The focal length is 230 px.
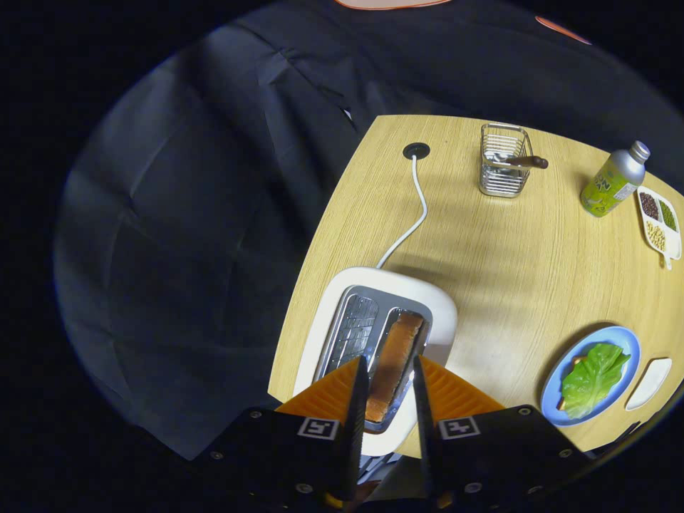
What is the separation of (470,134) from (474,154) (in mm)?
74

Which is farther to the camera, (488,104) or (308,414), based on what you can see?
(488,104)

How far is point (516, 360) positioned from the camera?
0.234m

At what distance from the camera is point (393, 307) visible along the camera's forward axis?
7.35 inches

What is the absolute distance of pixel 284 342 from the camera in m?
0.453

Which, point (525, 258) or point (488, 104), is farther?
point (488, 104)

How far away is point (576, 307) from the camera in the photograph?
0.204 metres

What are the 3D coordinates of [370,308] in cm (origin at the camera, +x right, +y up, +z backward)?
(2.4, -5.2, -19.9)

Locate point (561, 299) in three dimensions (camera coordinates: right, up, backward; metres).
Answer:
(0.314, -0.071, -0.222)

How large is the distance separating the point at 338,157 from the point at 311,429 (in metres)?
0.923

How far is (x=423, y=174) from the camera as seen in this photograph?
39.3cm

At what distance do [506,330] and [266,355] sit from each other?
0.765 metres

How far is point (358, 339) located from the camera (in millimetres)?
198

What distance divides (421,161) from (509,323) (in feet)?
1.209

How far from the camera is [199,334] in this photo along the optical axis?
21.25 inches

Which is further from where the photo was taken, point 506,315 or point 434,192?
point 434,192

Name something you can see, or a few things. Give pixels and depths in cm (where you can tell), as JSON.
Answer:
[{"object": "small white tray", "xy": [649, 382]}, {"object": "white toaster", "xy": [444, 308], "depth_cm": 16.7}, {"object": "white cable", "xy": [425, 210]}, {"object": "green bottle", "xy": [613, 182]}, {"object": "leafy greens", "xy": [593, 377]}, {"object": "blue plate", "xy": [626, 338]}]

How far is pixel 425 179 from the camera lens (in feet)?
1.273
